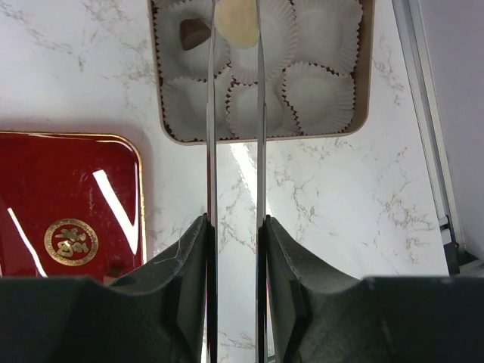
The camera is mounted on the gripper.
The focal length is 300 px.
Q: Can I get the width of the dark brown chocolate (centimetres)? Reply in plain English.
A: It's about 2.8 centimetres across.
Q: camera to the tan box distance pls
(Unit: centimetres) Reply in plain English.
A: Roughly 27.0 centimetres from the viewpoint.
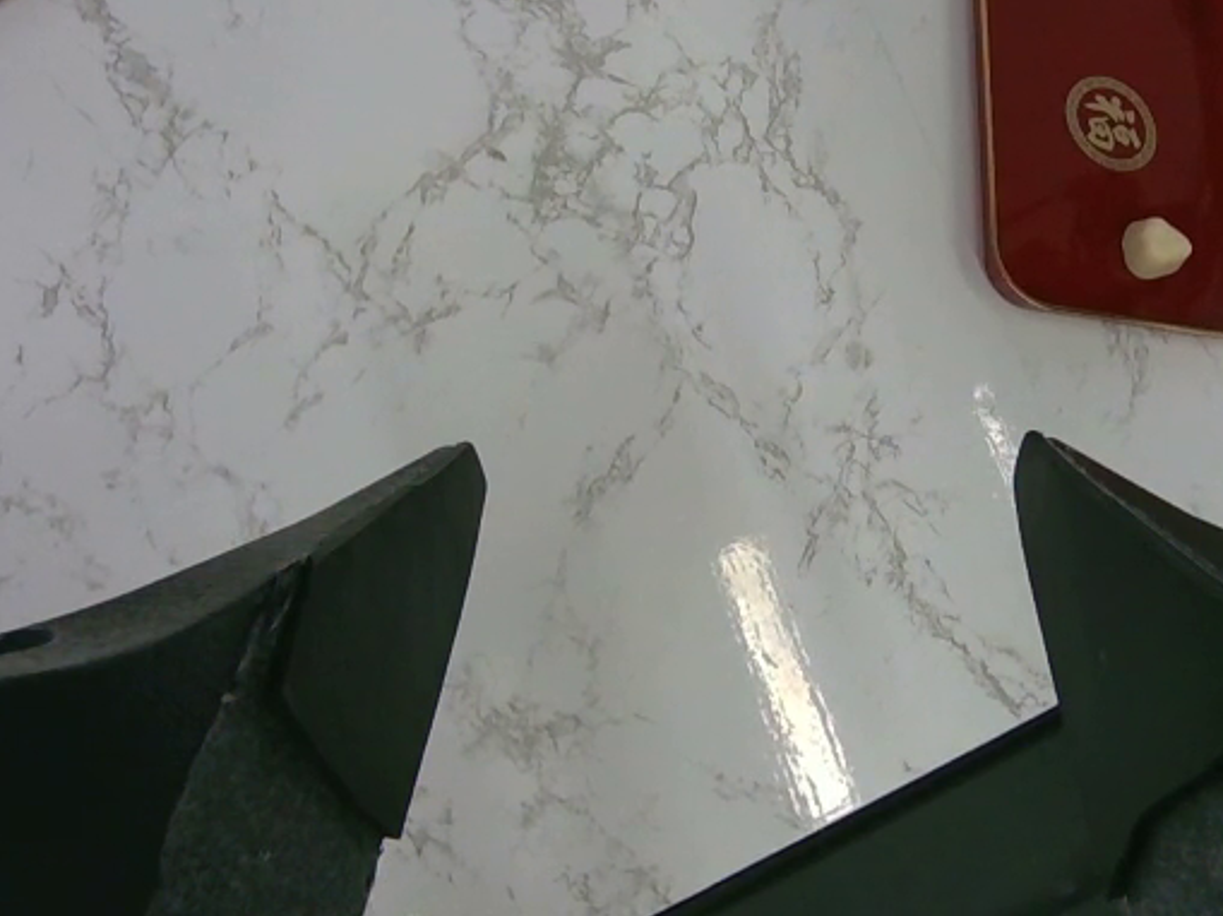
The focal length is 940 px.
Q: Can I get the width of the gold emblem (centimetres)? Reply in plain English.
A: It's about 5.5 centimetres across.
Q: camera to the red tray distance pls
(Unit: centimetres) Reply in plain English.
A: Roughly 50.8 centimetres from the viewpoint.
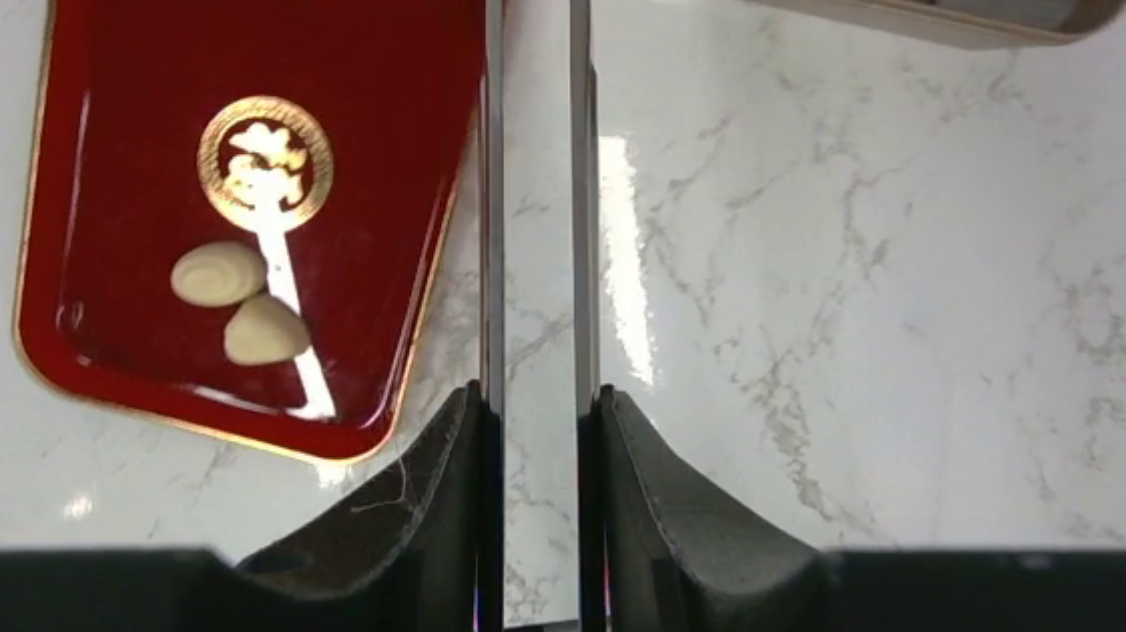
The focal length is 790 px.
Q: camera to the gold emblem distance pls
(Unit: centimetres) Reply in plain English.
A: Roughly 32.8 centimetres from the viewpoint.
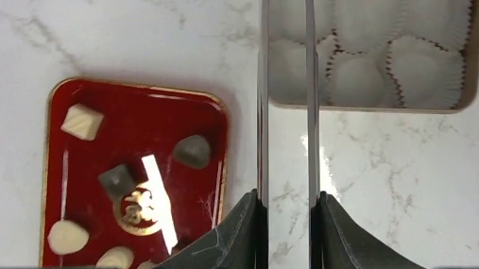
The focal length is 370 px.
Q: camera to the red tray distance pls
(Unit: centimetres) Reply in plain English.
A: Roughly 35.4 centimetres from the viewpoint.
